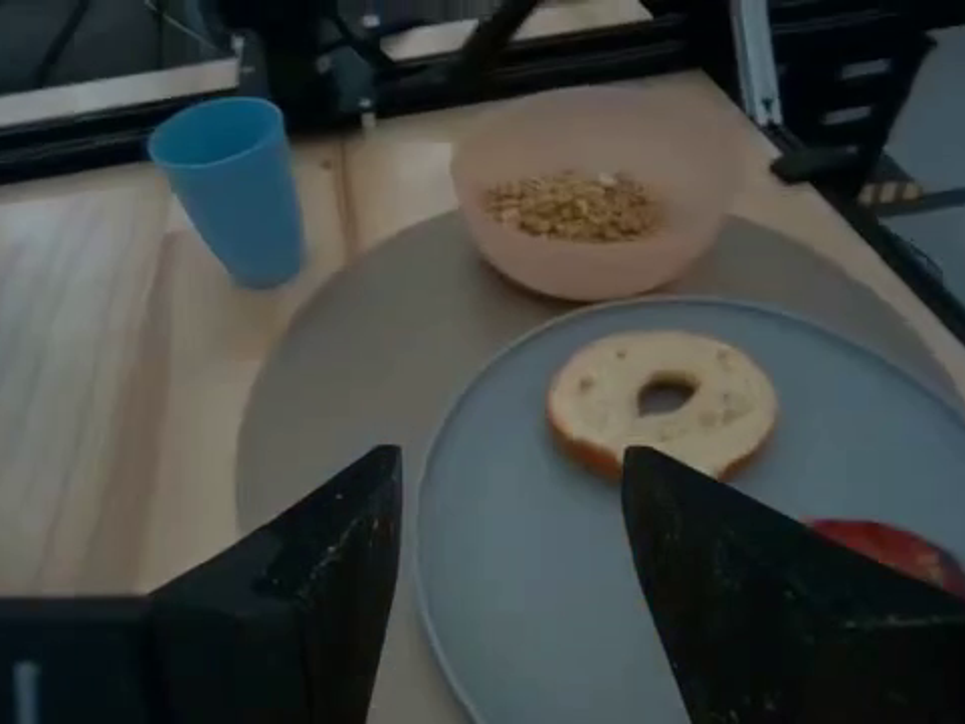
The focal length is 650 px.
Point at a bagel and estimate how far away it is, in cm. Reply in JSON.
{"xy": [708, 433], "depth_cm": 30.5}
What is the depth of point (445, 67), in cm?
57.1
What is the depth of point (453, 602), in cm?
27.6
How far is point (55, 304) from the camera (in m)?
0.446
